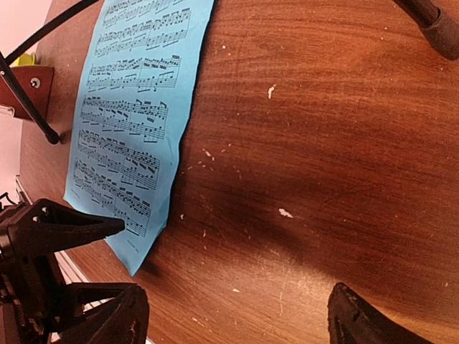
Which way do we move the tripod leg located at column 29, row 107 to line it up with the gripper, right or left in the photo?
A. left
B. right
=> B.
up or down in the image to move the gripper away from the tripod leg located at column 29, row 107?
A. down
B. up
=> A.
